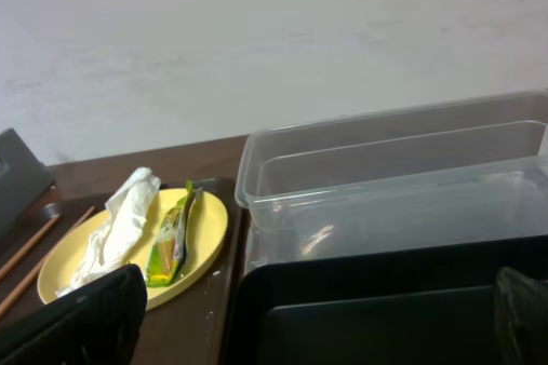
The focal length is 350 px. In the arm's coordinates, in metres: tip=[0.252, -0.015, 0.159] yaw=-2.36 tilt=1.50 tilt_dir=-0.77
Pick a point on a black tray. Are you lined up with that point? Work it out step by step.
Black tray: at (395, 307)
Where the gripper would land, going straight down: below the image
Offset right in the image ≈ 0.036 m
Offset up in the image ≈ 0.123 m
Image right, in the arm's axes = (cos(yaw), sin(yaw)) = (cos(-2.36), sin(-2.36)) = (-0.710, -0.704)
Image up, in the arm's axes = (-sin(yaw), cos(yaw)) = (0.704, -0.710)
Move = offset right × image right + offset up × image up = 0.036 × (-0.710, -0.704) + 0.123 × (0.704, -0.710) = (0.061, -0.113) m
Goal = tip + move = (0.252, -0.015) + (0.061, -0.113) = (0.313, -0.128) m
Length of the move = √(0.061² + (-0.113)²) = 0.128 m
Lined up (within 0.02 m)? 0.128 ≥ 0.02, so no
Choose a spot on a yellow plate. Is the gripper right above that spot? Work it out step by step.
Yellow plate: at (204, 233)
Where the gripper would land, going straight down: below the image
Offset right in the image ≈ -0.145 m
Offset up in the image ≈ 0.227 m
Image right, in the arm's axes = (cos(yaw), sin(yaw)) = (cos(-2.36), sin(-2.36)) = (-0.710, -0.704)
Image up, in the arm's axes = (-sin(yaw), cos(yaw)) = (0.704, -0.710)
Move = offset right × image right + offset up × image up = -0.145 × (-0.710, -0.704) + 0.227 × (0.704, -0.710) = (0.263, -0.059) m
Goal = tip + move = (0.252, -0.015) + (0.263, -0.059) = (0.515, -0.074) m
Length of the move = √(0.263² + (-0.059)²) = 0.270 m
Lined up (within 0.02 m)? 0.270 ≥ 0.02, so no
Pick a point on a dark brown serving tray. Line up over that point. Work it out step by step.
Dark brown serving tray: at (181, 332)
Where the gripper would land, going straight down: below the image
Offset right in the image ≈ -0.138 m
Offset up in the image ≈ 0.117 m
Image right, in the arm's axes = (cos(yaw), sin(yaw)) = (cos(-2.36), sin(-2.36)) = (-0.710, -0.704)
Image up, in the arm's axes = (-sin(yaw), cos(yaw)) = (0.704, -0.710)
Move = offset right × image right + offset up × image up = -0.138 × (-0.710, -0.704) + 0.117 × (0.704, -0.710) = (0.180, 0.014) m
Goal = tip + move = (0.252, -0.015) + (0.180, 0.014) = (0.432, -0.001) m
Length of the move = √(0.180² + 0.014²) = 0.181 m
Lined up before moving (within 0.02 m)? 0.181 ≥ 0.02, so no
